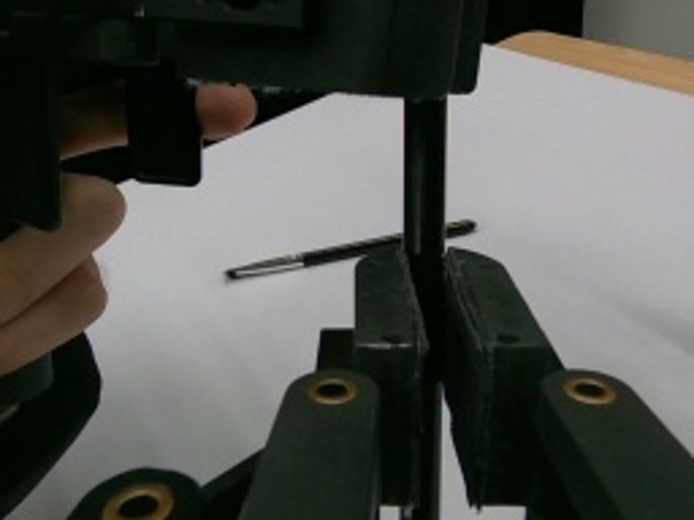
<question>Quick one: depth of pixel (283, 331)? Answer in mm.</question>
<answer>I'd estimate 304mm.</answer>
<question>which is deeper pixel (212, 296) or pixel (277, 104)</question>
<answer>The farther one is pixel (277, 104).</answer>
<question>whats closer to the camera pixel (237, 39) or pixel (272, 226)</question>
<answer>Pixel (237, 39) is in front.</answer>
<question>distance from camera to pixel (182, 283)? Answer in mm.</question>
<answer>Maybe 354mm.</answer>
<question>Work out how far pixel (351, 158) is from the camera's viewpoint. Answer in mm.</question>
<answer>Pixel (351, 158) sits about 435mm away.</answer>
